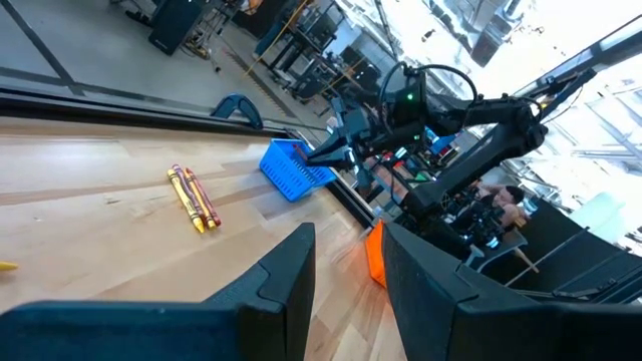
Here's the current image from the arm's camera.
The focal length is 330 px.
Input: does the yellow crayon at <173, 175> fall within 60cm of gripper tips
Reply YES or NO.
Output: YES
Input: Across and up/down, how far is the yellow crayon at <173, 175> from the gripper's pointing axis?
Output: left by 18.8cm, down by 6.6cm
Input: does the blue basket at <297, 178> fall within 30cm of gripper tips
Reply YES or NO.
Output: NO
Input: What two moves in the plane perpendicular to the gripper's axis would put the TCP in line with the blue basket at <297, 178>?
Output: left by 5.5cm, down by 12.6cm
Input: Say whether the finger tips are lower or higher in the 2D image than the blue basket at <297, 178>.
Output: lower
